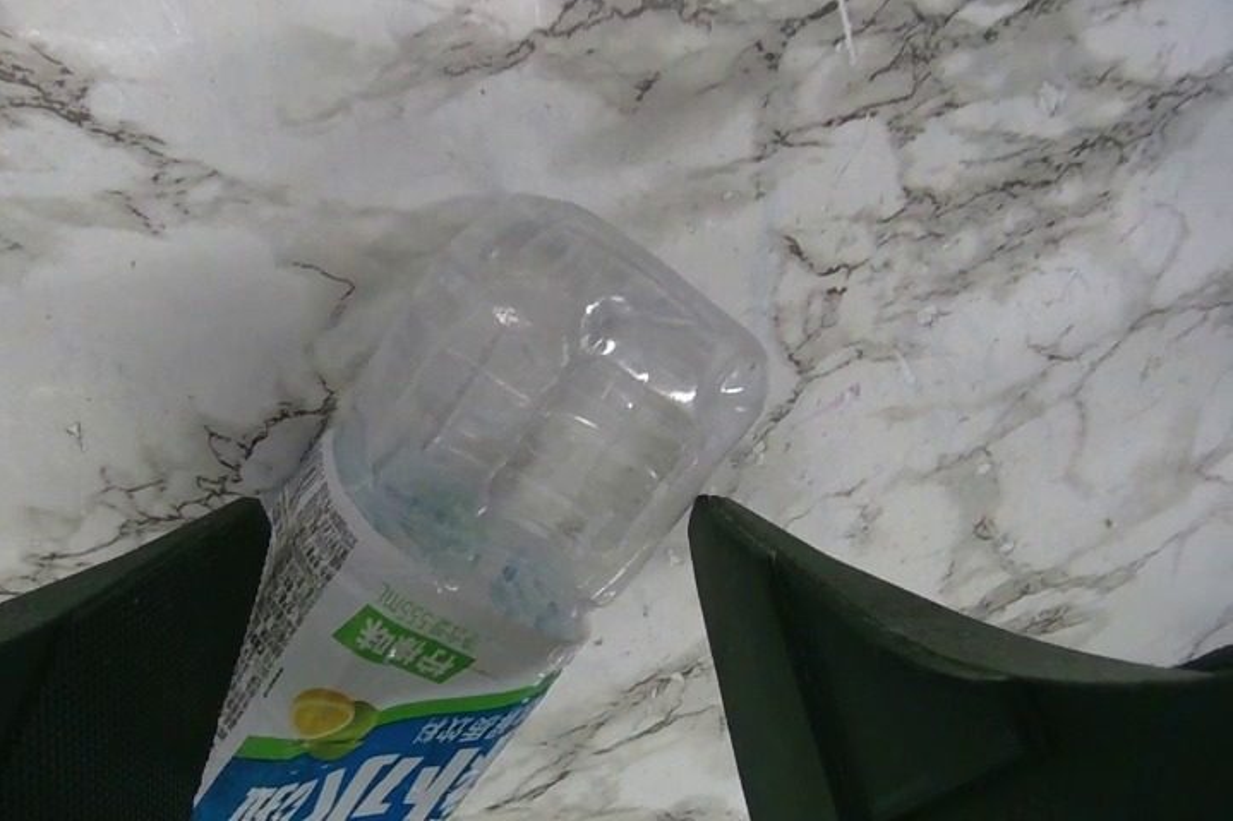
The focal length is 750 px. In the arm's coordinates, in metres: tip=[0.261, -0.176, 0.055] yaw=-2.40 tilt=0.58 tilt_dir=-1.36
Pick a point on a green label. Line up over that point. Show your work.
Green label: pixel (371, 636)
Where the gripper would land: (429, 433)
Gap right in the image ≈ -0.024 m
Gap up in the image ≈ -0.015 m
Image right, in the arm's axes = (cos(yaw), sin(yaw)) = (cos(-2.40), sin(-2.40)) = (-0.737, -0.675)
Image up, in the arm's axes = (-sin(yaw), cos(yaw)) = (0.675, -0.737)
Move = gap right × image right + gap up × image up = -0.024 × (-0.737, -0.675) + (-0.015) × (0.675, -0.737) = (0.008, 0.027) m
Target = tip + move = (0.261, -0.176) + (0.008, 0.027) = (0.269, -0.149) m
Distance to move = √(0.008² + 0.027²) = 0.028 m
Lined up before the move (within 0.02 m)? 0.028 ≥ 0.02, so no
